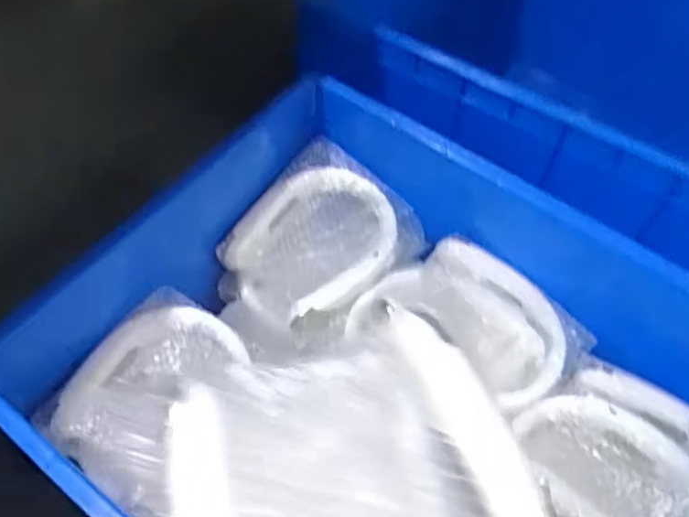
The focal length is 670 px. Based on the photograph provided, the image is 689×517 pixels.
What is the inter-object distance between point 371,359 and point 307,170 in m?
0.547

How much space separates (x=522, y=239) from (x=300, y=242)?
0.896 ft

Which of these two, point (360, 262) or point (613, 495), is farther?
point (360, 262)

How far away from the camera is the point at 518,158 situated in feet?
3.084

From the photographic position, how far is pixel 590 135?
83.9cm

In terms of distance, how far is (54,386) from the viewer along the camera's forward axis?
2.316 feet

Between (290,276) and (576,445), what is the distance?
382 millimetres

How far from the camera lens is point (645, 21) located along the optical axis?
1402 millimetres

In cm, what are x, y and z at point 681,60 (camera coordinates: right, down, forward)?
(68.0, -40.0, 139.7)

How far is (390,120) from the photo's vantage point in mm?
846

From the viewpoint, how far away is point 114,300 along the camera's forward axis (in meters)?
0.719

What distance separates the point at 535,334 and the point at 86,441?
51.0 centimetres

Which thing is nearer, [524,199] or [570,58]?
[524,199]

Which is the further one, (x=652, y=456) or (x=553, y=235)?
(x=553, y=235)

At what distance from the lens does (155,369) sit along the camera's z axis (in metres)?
0.723

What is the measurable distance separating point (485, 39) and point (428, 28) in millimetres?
140

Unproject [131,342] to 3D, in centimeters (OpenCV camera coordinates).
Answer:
(-23.4, 9.2, 72.6)

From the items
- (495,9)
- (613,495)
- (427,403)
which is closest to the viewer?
(427,403)

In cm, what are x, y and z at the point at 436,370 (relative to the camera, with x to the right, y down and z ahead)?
(5.0, 6.1, 37.2)

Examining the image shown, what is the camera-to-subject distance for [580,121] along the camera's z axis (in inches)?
33.31

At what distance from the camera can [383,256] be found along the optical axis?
834 millimetres

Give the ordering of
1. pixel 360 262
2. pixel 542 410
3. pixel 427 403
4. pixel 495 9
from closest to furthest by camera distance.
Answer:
pixel 427 403 → pixel 542 410 → pixel 360 262 → pixel 495 9

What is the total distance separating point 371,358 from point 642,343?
0.512 metres
